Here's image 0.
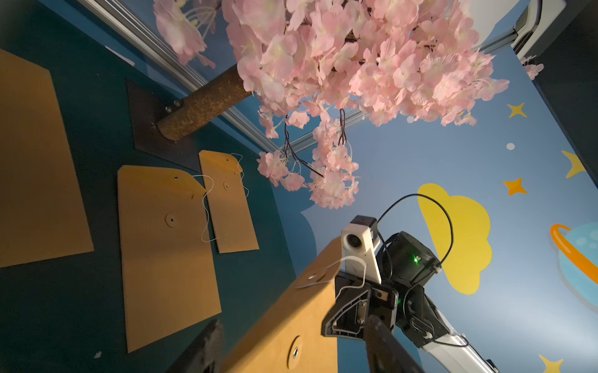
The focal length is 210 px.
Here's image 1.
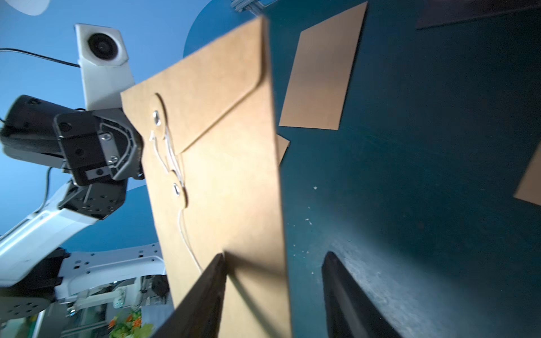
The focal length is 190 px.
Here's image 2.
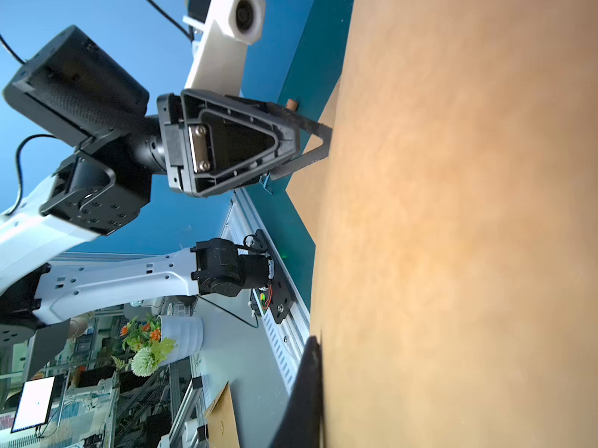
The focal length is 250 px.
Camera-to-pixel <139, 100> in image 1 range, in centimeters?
14.4
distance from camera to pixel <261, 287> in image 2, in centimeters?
52.2
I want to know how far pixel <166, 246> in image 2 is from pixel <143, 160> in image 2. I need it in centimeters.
64.1
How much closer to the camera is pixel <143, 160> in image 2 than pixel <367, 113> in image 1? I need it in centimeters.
9.3
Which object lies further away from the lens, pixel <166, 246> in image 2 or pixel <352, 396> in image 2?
pixel <166, 246> in image 2
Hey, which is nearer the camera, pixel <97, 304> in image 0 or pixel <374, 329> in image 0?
pixel <374, 329> in image 0
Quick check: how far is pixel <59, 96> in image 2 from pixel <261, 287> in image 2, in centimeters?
40.5
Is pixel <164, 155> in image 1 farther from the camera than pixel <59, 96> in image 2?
No.
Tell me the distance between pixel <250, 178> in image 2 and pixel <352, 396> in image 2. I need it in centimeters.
14.6
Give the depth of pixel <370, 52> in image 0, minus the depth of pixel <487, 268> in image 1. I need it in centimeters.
8.2
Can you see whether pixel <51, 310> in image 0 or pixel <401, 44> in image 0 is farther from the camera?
pixel <401, 44> in image 0
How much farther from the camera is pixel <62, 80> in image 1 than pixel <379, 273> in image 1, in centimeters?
25.7
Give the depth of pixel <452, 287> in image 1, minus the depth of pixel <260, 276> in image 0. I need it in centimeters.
-36.1
